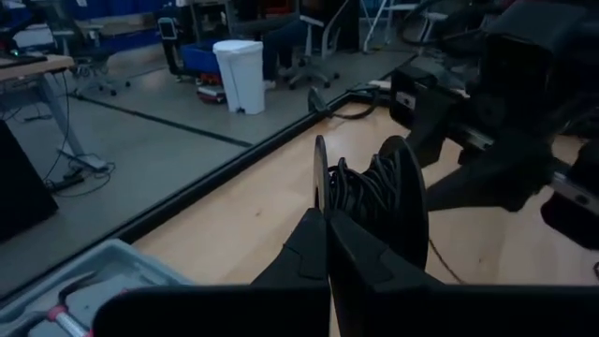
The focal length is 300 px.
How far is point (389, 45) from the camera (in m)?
4.768
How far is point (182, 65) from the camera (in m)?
3.876
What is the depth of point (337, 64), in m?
4.156
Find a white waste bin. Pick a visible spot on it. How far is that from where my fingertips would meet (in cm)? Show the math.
Where the fingertips would meet: pixel (329, 223), depth ≈ 11.0 cm
White waste bin: pixel (238, 52), depth ≈ 260.4 cm
Ahead = object depth - fingertip depth = 260.4 - 11.0 = 249.4 cm
Right of the fingertips ≈ -55.6 cm
Down from the fingertips ≈ -103.7 cm
Distance = √(ahead² + right² + down²) = √(249.4² + (-55.6)² + (-103.7)²) = 275.8 cm
